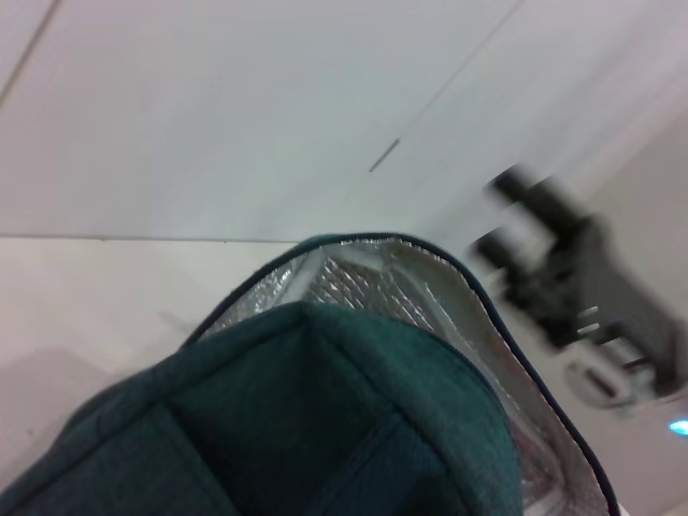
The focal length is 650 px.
How far does the camera sit from the spot at [567, 116]? In centimeters, please. Round it. Answer: It's roughly 89 cm from the lens.
distance the spot at [640, 191] and the spot at [366, 228]
In centimeters, please. Round it. Answer: Close to 96 cm.
Depth ordering question: the spot at [444, 98] in front of the spot at [366, 228] relative to the camera? Yes or no? Answer: yes
Could you check which is nearer to the camera, the spot at [640, 191] or the spot at [299, 74]? Answer: The spot at [299, 74], by the look of it.
